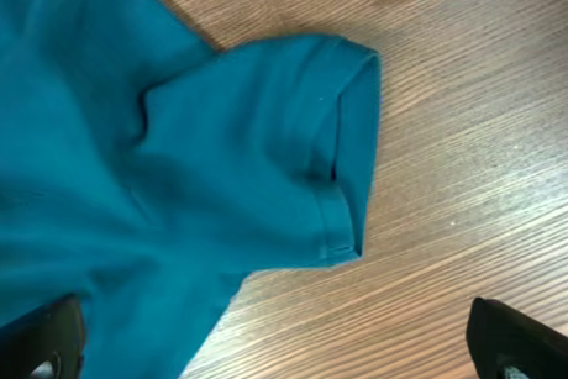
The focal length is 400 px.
- tcp to the cloth at (x=131, y=166) along the approach axis, how far
In inches, please.
- 6.6in
- In the left-right direction, how far is the cloth at (x=131, y=166) from the fingers in inches?
- left by 4.0in
